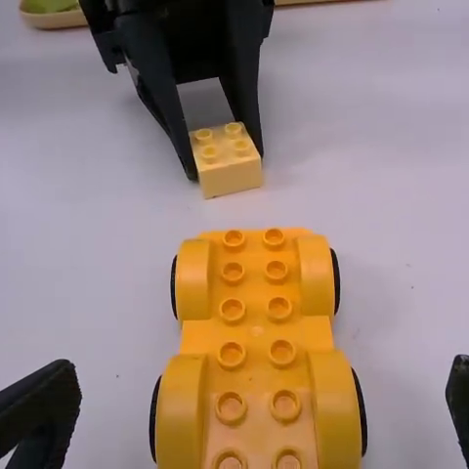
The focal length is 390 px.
Input: Width across the block at (229,161), please.
Output: ~3.2 cm
Input: Which is closer: the block at (229,161), the black wheel at (365,430)?
Output: the black wheel
